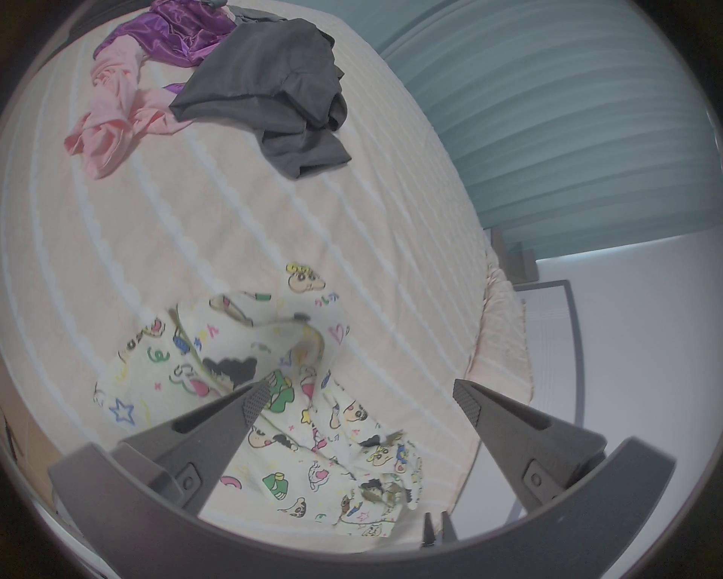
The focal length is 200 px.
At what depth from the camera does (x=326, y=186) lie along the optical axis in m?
0.292

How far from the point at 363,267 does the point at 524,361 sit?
0.906m

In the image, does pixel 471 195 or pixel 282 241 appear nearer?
pixel 282 241

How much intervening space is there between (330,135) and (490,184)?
1264mm

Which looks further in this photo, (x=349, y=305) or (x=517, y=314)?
(x=517, y=314)

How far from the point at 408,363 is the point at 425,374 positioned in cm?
7.7

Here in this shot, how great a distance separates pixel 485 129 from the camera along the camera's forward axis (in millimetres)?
822

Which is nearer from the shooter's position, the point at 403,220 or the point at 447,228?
the point at 403,220

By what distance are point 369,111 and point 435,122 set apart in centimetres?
87.3

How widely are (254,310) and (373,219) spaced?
0.861ft

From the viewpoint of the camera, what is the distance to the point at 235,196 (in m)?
0.200

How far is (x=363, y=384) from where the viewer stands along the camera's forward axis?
0.295m

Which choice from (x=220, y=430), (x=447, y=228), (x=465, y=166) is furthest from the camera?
(x=465, y=166)

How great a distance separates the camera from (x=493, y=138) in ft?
2.736

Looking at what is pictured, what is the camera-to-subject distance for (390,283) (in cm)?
36.4

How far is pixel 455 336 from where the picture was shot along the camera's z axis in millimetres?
533

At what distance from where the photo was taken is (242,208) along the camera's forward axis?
0.205 meters

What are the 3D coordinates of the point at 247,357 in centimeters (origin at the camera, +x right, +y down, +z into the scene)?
(-10.7, 6.4, 16.4)

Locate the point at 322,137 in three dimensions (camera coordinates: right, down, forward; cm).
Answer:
(-6.2, -25.2, 26.9)

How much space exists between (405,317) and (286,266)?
0.819 ft

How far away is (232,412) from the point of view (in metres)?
0.061

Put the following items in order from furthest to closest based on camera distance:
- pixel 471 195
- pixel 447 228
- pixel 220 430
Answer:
pixel 471 195 > pixel 447 228 > pixel 220 430

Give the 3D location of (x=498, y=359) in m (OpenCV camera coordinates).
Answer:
(0.495, 0.251, 0.588)
